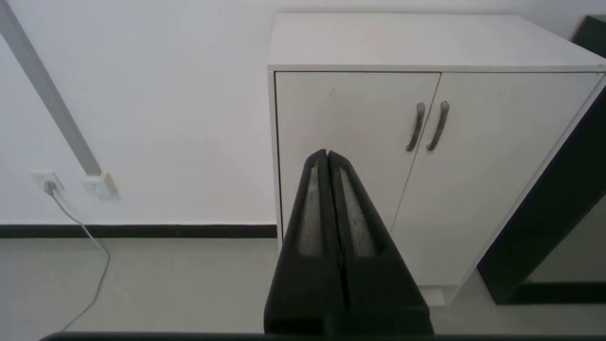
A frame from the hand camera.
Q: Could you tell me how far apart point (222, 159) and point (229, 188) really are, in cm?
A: It's about 11.1 cm.
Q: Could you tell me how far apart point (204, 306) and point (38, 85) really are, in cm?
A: It's about 66.9 cm.
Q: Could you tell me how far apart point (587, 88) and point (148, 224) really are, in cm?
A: It's about 108.9 cm.
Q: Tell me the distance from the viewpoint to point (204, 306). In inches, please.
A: 34.4 in.
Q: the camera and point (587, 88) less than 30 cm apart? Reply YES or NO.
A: NO.
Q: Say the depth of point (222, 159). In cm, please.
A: 82.2 cm.
